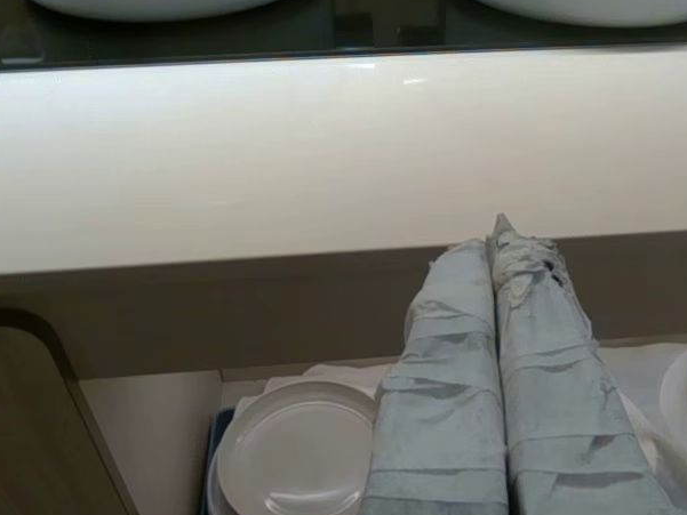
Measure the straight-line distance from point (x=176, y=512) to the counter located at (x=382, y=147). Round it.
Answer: Approximately 42 cm.
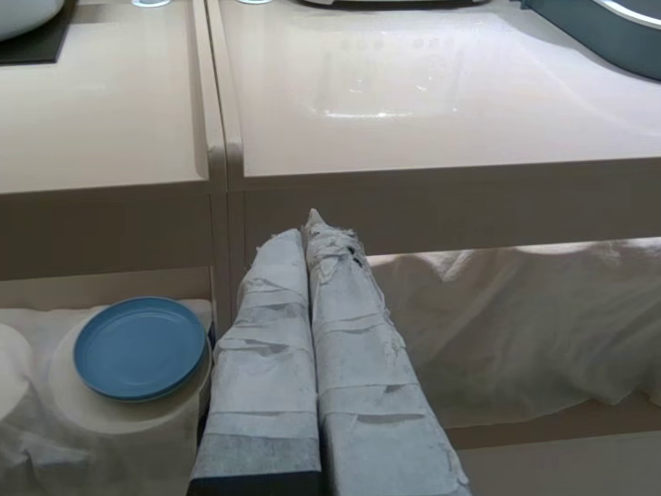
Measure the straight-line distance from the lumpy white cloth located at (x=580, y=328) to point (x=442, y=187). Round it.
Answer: Approximately 47 cm.
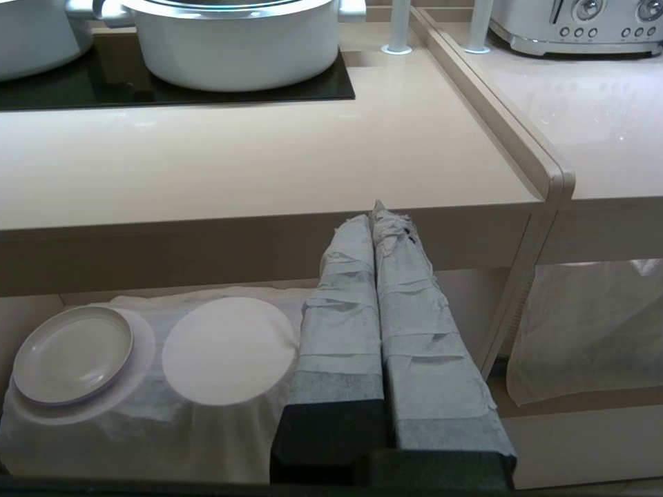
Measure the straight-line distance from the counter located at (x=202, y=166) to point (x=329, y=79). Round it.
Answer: Approximately 29 cm.
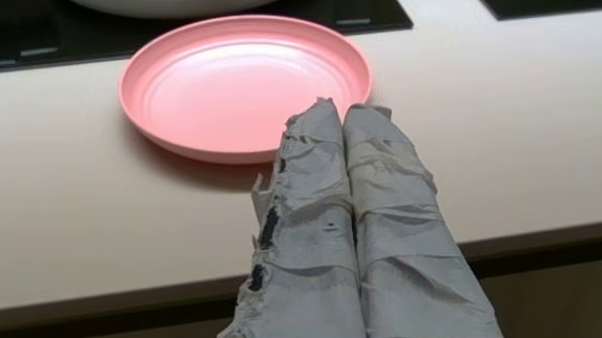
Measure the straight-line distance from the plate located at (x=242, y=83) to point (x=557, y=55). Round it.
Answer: Approximately 28 cm.
